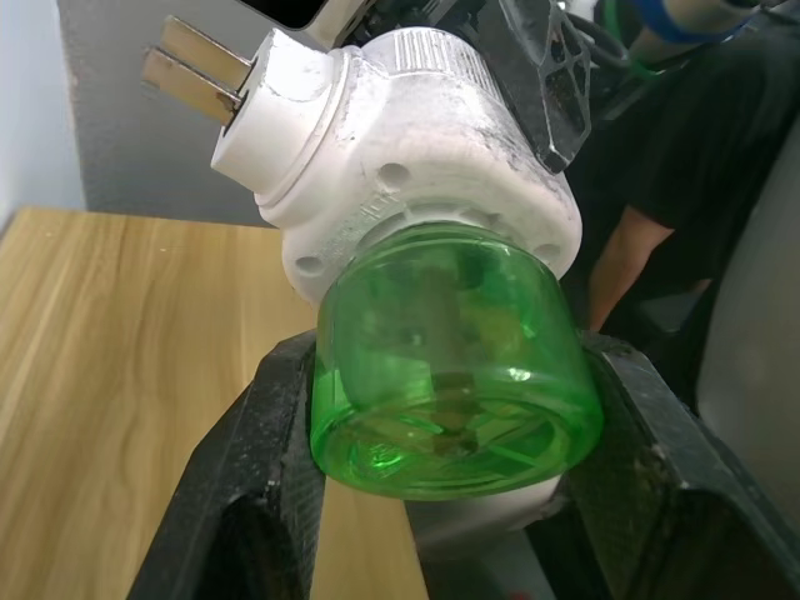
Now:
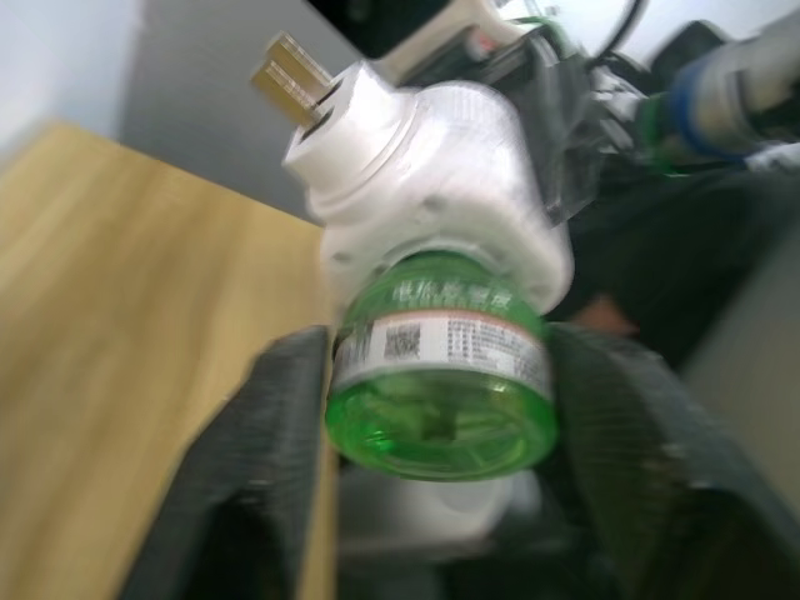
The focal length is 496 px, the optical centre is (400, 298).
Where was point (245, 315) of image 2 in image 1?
[264, 347]
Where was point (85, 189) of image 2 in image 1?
[72, 268]
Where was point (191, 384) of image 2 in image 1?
hidden
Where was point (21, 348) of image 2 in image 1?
[56, 446]
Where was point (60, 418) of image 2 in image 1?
[114, 505]
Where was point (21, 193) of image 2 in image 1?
[12, 291]
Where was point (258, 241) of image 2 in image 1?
[256, 268]
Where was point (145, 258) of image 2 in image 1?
[150, 319]
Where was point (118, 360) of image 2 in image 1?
[153, 431]
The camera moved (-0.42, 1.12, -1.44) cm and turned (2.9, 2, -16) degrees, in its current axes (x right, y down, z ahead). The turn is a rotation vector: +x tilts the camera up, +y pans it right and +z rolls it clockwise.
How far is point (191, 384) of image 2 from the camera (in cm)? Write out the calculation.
Match in image 1: hidden, so can't triangulate
Estimated depth ≈ 32.2 cm
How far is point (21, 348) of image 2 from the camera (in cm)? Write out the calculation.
Match in image 1: (56, 446)
Lens distortion: small
Without the rotation = (56, 446) rotated by (-2.9, -2, 16) degrees = (-7, 370)
Parallax in x = -7 - 21 = -28 px
Pixels from centre = -7 - 400 = -407 px
Depth = (focal length · move right - pixels from centre · move ahead) / parallax = (496 · (-0.42) - (-407) · (-1.44)) / (-28) = (-208.32 - 586.08) / (-28) = -794.4 / (-28) = 28.4 cm
